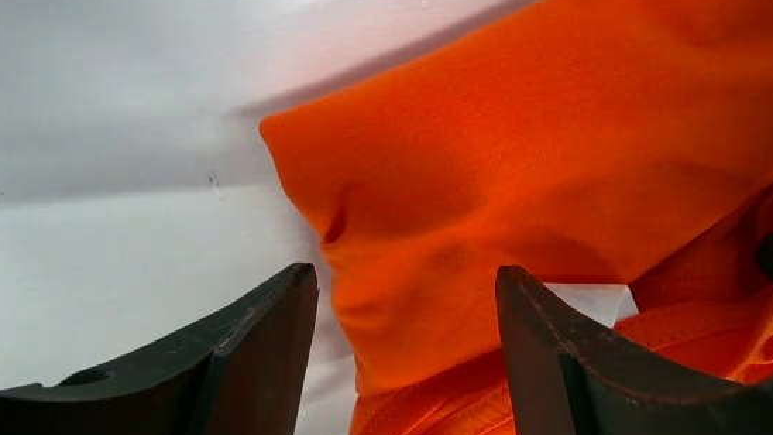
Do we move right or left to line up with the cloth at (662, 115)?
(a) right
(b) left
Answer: a
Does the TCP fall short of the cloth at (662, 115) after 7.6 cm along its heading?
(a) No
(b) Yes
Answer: a
